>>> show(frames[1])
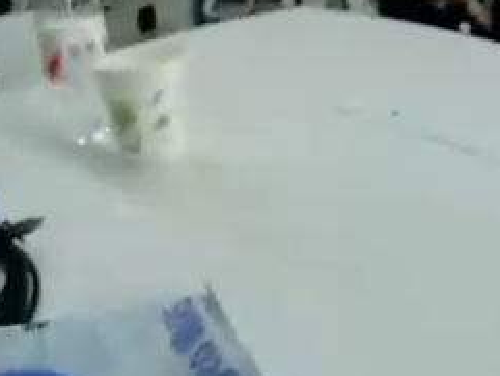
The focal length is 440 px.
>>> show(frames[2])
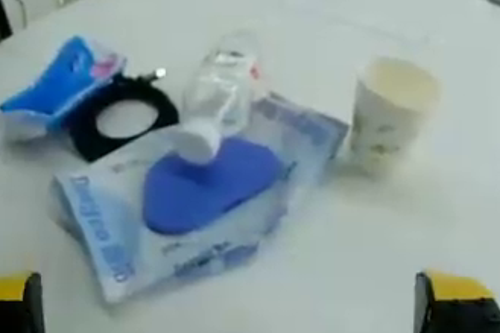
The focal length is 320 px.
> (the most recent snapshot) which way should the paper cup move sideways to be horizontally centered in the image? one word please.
Left.
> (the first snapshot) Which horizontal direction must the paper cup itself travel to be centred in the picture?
Right.
